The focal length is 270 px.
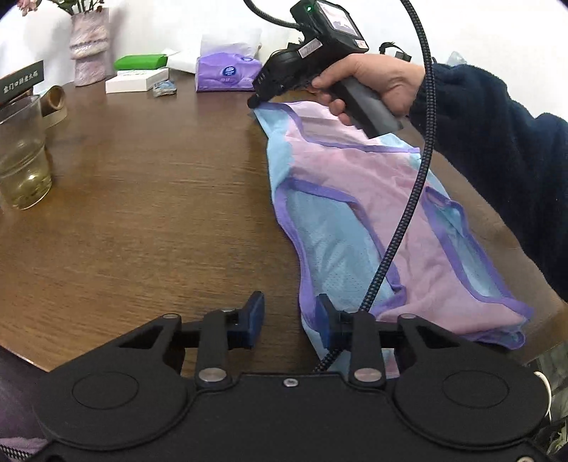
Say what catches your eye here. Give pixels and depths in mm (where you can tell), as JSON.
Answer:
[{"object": "purple tissue pack", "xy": [227, 73], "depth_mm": 435}, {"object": "brown wooden table", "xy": [149, 199], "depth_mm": 217}, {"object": "braided cable", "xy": [407, 217]}]

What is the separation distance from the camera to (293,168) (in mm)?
265

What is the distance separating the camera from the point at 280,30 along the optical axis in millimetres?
560

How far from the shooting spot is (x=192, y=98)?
1.375ft

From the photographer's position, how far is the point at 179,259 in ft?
0.594

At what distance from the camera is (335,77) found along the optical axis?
226 millimetres

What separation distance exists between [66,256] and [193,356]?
0.137 metres

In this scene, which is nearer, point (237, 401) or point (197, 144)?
point (237, 401)

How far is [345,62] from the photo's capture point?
0.213 metres

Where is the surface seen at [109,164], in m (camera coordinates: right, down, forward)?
(-0.207, -0.081, 0.243)

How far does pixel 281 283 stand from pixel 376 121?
0.176m

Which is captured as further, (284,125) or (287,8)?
(287,8)

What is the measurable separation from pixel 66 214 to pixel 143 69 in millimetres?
521

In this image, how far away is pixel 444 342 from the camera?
0.075m

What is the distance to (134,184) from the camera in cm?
22.7

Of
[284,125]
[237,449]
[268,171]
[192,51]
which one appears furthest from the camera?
[192,51]

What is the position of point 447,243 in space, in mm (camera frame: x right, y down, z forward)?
(152, 8, 227)

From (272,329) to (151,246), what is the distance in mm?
110
